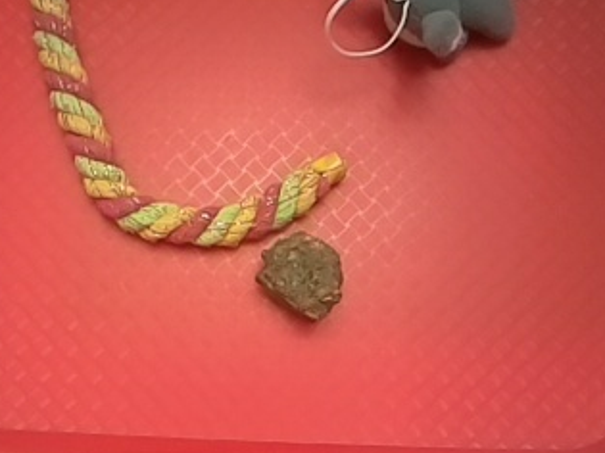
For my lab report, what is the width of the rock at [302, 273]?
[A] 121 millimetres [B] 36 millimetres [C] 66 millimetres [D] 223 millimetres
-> B
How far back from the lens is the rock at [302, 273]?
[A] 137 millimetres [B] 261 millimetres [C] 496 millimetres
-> B
